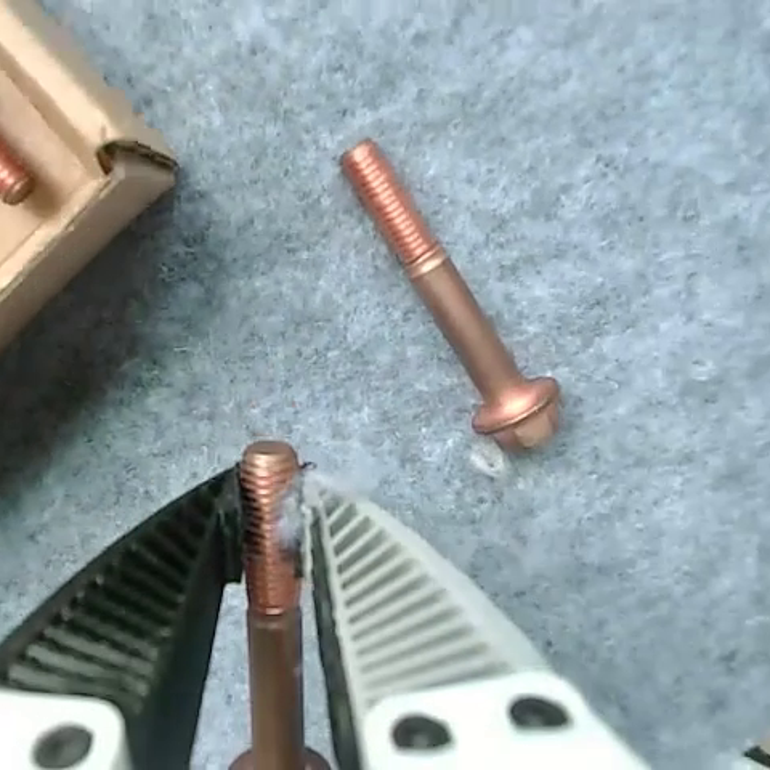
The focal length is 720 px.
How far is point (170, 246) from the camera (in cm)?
16.0
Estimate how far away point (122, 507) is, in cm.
17.7
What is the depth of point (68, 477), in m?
0.175
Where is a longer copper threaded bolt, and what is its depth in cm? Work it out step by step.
Location: (515, 413)
Edge pixels: (360, 201), (542, 442)
Apparent size = √((542 - 360)² + (442 - 201)²) = 302 px
Real size ≈ 6.5 cm
Distance = focal length · real size / apparent size = 720 · 6.5 / 302 = 15.5 cm
